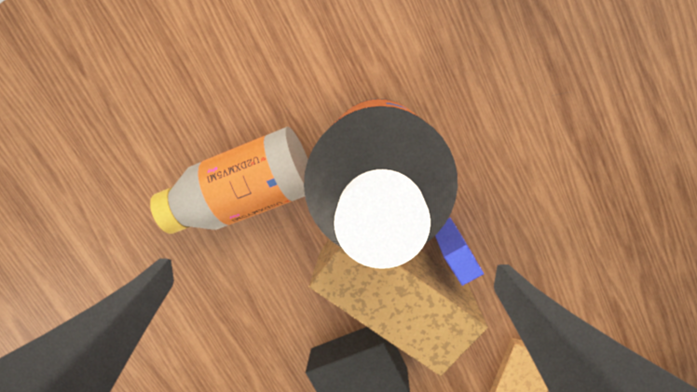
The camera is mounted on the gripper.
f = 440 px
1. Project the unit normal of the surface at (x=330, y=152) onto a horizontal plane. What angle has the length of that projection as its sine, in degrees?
60°.
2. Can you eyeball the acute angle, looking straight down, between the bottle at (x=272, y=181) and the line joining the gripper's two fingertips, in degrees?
23°.
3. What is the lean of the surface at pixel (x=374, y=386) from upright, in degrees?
90°.
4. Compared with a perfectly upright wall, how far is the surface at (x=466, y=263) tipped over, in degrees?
90°.
